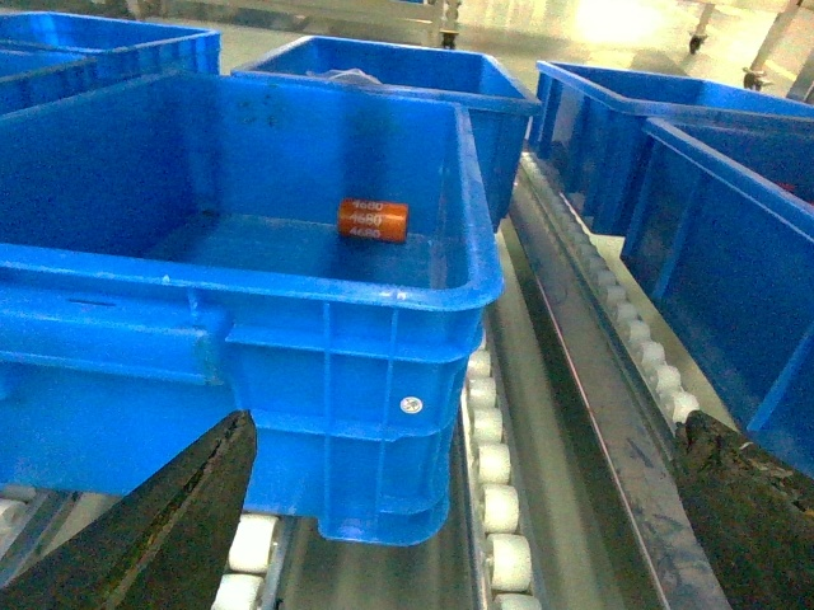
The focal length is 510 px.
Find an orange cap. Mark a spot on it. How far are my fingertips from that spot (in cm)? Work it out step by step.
Where the fingertips would meet: pixel (457, 432), depth ≈ 10.1 cm
Orange cap: pixel (372, 219), depth ≈ 57.4 cm
Ahead = object depth - fingertip depth = 57.4 - 10.1 = 47.3 cm
Right of the fingertips ≈ -5.4 cm
Down from the fingertips ≈ -13.3 cm
Distance = √(ahead² + right² + down²) = √(47.3² + (-5.4)² + (-13.3)²) = 49.4 cm
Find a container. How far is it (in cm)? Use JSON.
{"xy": [255, 281], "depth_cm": 19.1}
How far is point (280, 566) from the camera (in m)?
0.281
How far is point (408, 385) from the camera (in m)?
0.224
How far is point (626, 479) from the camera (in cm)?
31.9
